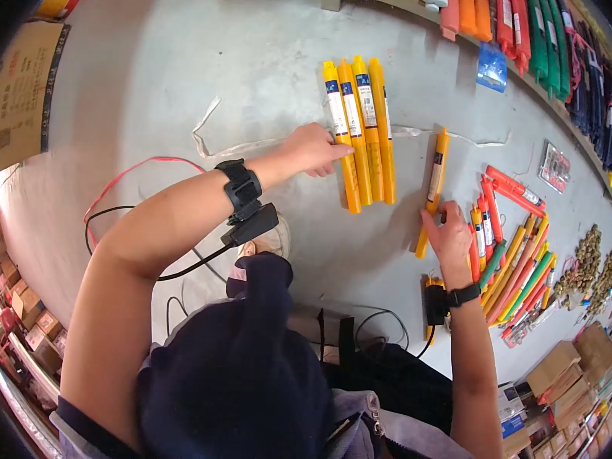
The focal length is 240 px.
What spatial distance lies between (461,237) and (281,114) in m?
0.34

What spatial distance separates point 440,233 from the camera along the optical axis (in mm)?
338

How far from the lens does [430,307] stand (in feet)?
1.12

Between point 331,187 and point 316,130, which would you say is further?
point 331,187

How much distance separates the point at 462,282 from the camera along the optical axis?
298 mm

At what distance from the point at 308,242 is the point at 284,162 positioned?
20.2cm

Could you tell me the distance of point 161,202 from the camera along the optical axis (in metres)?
0.17

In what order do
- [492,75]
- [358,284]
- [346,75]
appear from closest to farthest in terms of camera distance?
1. [492,75]
2. [346,75]
3. [358,284]

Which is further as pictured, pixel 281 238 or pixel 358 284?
pixel 358 284

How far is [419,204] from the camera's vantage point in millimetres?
379

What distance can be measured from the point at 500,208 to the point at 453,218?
18.9 cm

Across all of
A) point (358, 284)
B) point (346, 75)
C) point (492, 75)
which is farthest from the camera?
point (358, 284)

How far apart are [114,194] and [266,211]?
0.41m

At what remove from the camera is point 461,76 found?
28.0cm

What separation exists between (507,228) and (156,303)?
89.6 centimetres

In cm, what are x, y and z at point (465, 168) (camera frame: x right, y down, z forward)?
(29.2, -11.3, 35.1)

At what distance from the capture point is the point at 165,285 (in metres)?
0.51

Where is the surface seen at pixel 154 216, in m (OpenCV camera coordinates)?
(-0.125, -0.011, 0.165)

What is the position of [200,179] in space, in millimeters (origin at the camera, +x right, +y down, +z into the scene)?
(-97, -46, 197)

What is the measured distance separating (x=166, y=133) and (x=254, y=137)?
0.18 m

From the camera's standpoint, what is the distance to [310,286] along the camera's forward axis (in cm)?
47.2

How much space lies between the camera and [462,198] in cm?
37.3
